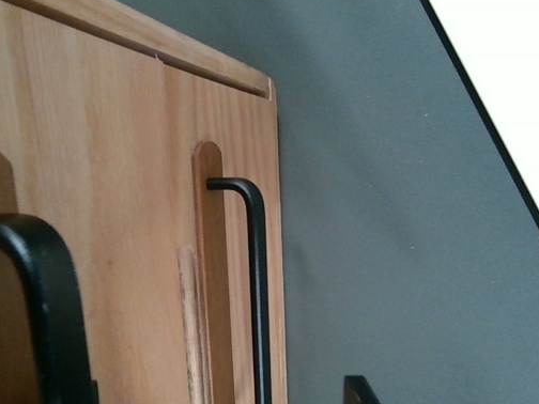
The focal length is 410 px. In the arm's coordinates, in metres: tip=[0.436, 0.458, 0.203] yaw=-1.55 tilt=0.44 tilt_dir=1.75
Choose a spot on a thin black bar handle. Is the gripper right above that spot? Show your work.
Thin black bar handle: at (37, 251)
Going straight down, the gripper lands at: (344, 255)
Error right in the picture ~ -0.020 m
Error up in the picture ~ 0.060 m
Picture right, in the arm's axes = (cos(yaw), sin(yaw)) = (cos(-1.55), sin(-1.55)) = (0.021, -1.000)
Picture up, in the arm's axes = (-sin(yaw), cos(yaw)) = (1.000, 0.021)
Move = error right * picture right + error up * picture up = -0.020 * (0.021, -1.000) + 0.060 * (1.000, 0.021) = (0.060, 0.021) m
Target = tip + move = (0.436, 0.458) + (0.060, 0.021) = (0.496, 0.479) m
Length of the move = sqrt(0.060**2 + 0.021**2) = 0.064 m
Lined up (within 0.02 m)? 0.064 >= 0.02, so no
